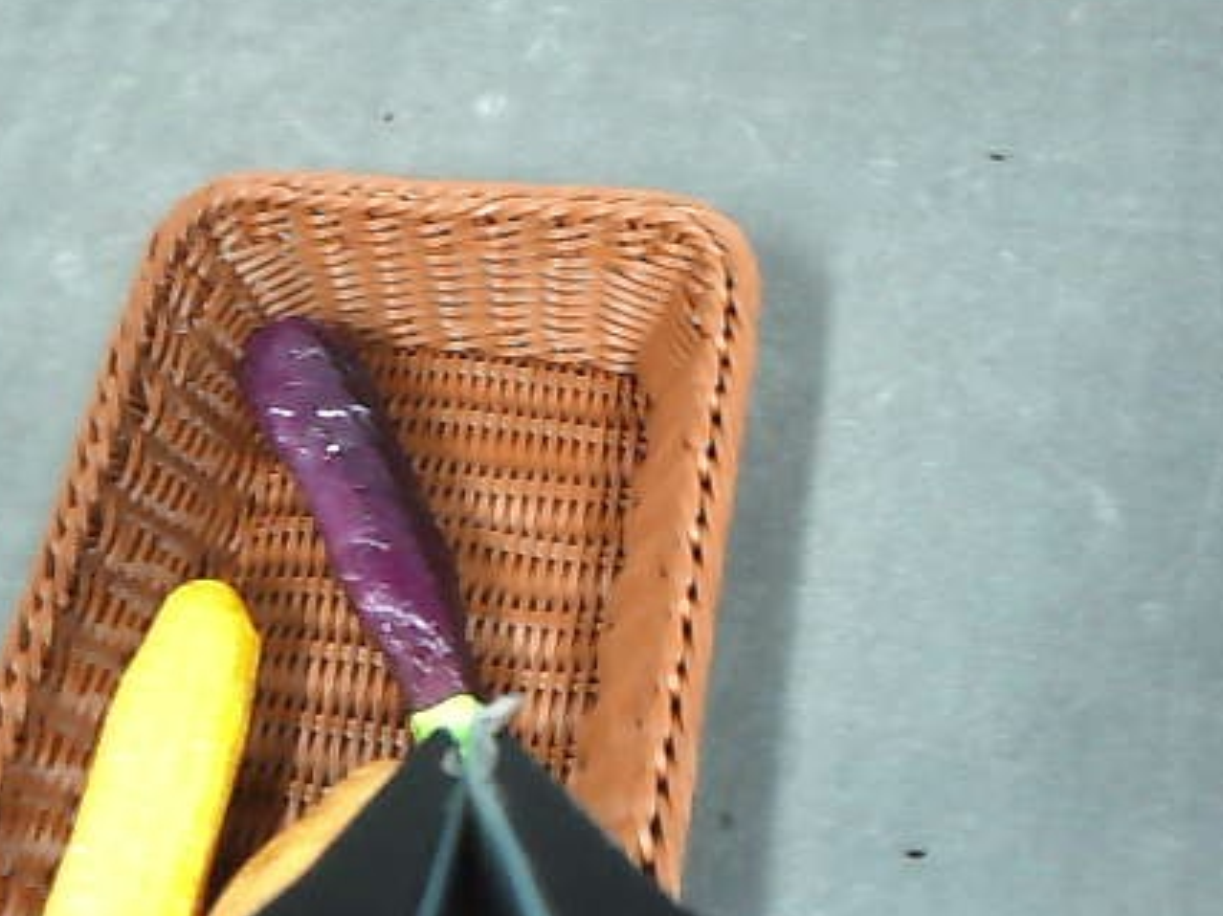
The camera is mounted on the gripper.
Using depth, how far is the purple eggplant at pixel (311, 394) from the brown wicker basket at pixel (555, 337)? 3.4 inches
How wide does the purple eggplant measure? 1.2 inches
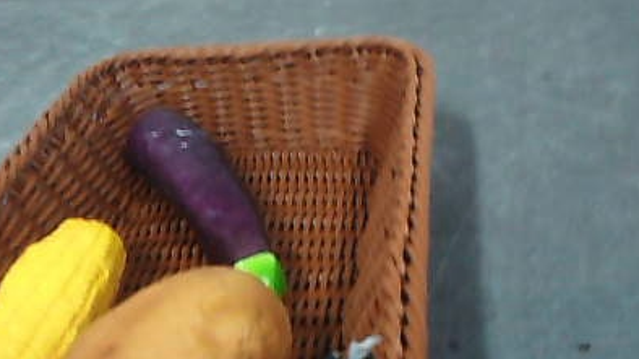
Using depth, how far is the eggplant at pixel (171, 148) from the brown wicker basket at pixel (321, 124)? 3.7 inches
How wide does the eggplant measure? 1.1 inches
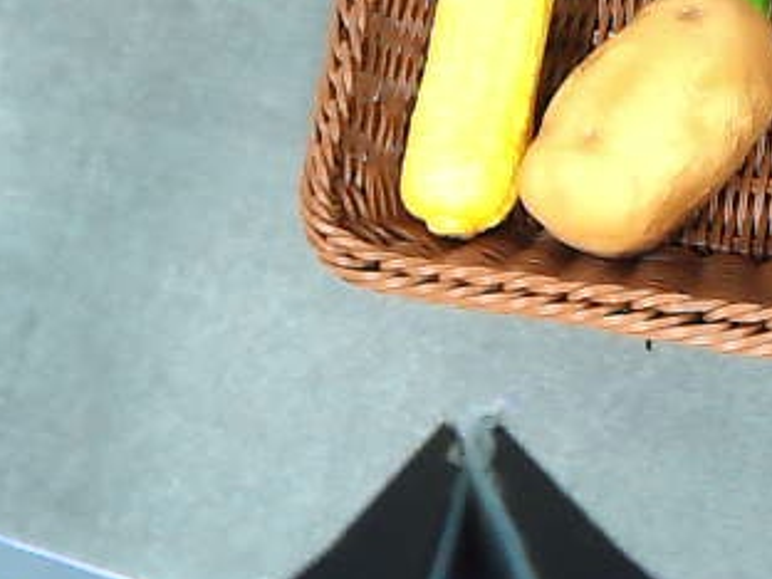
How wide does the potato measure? 2.2 inches
